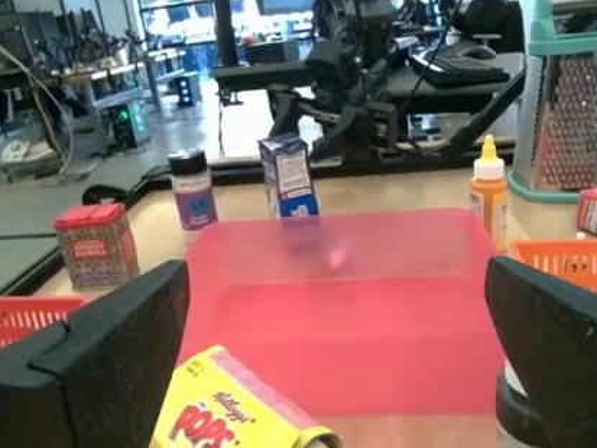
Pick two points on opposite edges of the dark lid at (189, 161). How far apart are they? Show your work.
Actual size ≈ 4.6 cm
Edges: (169, 165), (206, 159)
Size in pixels = √((206 - 169)² + (165 - 159)²) = 37 px
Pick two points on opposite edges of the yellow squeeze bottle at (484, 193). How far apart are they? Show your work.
Actual size ≈ 3.2 cm
Edges: (472, 194), (506, 192)
Size in pixels = √((506 - 472)² + (194 - 192)²) = 34 px
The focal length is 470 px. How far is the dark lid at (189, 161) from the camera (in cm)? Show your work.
Distance = focal length × actual size / size in pixels = 470 × 4.6 / 37 = 58.4 cm
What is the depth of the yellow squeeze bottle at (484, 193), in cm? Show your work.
Distance = focal length × actual size / size in pixels = 470 × 3.2 / 34 = 44.2 cm
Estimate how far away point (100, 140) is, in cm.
460.7
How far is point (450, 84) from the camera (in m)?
1.050
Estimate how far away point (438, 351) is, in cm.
27.5
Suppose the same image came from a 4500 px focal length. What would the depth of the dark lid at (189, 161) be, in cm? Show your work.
Distance = focal length × actual size / size in pixels = 4500 × 4.6 / 37 = 559.5 cm
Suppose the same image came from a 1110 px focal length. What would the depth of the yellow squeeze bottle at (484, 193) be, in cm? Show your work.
Distance = focal length × actual size / size in pixels = 1110 × 3.2 / 34 = 104.5 cm
